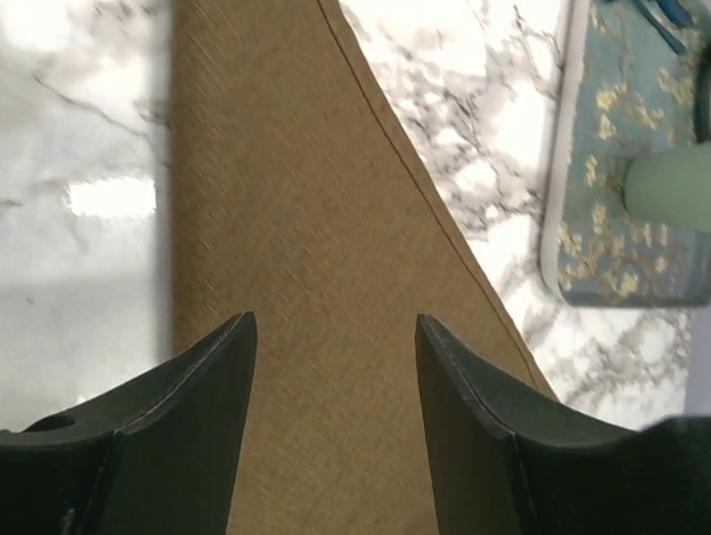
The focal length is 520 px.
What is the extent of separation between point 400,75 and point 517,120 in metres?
0.116

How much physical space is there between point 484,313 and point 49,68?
0.906 feet

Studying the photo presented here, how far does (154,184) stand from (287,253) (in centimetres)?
6.5

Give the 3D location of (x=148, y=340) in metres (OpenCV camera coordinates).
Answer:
(-0.080, 0.028, 0.200)

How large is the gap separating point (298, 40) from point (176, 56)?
0.184ft

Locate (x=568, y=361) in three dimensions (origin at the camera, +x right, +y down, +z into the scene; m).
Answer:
(0.183, 0.081, 0.447)

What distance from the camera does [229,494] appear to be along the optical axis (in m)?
0.117

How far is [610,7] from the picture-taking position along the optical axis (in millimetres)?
407

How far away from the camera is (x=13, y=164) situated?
16.3 centimetres

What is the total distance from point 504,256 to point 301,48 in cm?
20.4

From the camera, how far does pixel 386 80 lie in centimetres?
26.5

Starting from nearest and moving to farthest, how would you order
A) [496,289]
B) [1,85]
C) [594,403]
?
[1,85], [496,289], [594,403]

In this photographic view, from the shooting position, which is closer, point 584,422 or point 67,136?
point 584,422

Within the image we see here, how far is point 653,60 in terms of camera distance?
47.6 centimetres

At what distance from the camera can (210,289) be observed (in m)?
0.211

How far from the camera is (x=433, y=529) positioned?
340 millimetres

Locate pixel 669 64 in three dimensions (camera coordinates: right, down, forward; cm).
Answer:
(30.8, -19.9, 50.2)

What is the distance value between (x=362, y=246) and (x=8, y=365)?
0.157 m

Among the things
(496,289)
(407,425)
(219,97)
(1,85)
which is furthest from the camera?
(496,289)

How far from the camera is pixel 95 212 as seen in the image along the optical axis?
0.595ft

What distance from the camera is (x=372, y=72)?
0.259 meters

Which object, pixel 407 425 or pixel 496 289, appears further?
pixel 496 289

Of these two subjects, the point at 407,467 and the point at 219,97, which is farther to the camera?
the point at 407,467
